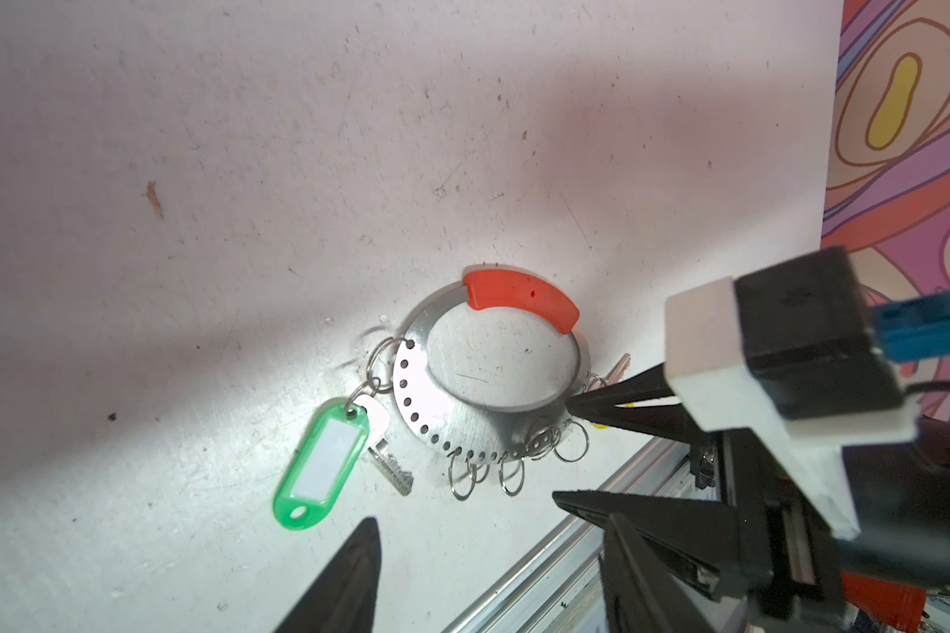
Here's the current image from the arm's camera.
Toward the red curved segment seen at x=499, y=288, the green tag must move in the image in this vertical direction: up.
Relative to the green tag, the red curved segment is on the right in the image.
